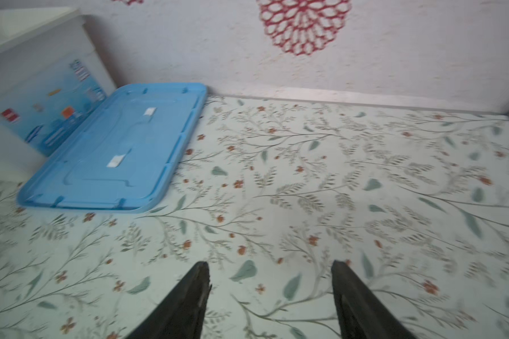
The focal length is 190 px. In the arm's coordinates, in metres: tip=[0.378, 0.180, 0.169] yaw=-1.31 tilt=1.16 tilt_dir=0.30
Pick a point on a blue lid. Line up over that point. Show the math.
Blue lid: at (108, 170)
Where the gripper would land: (281, 306)
Error right in the picture ≈ -0.308 m
Error up in the picture ≈ 0.194 m
Picture right, in the arm's axes = (cos(yaw), sin(yaw)) = (cos(-1.31), sin(-1.31)) = (0.258, -0.966)
Picture up, in the arm's axes = (-sin(yaw), cos(yaw)) = (0.966, 0.258)
Move = error right × picture right + error up × picture up = -0.308 × (0.258, -0.966) + 0.194 × (0.966, 0.258) = (0.108, 0.348) m
New position = tip + move = (0.378, 0.180) + (0.108, 0.348) = (0.486, 0.528) m
Length of the move = √(0.108² + 0.348²) = 0.364 m
Lined up to begin with (within 0.02 m)? 0.364 ≥ 0.02, so no
